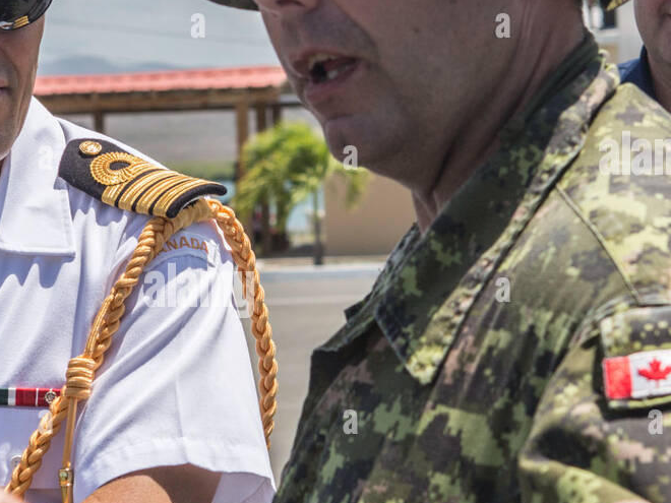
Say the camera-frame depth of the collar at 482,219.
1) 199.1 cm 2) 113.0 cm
2
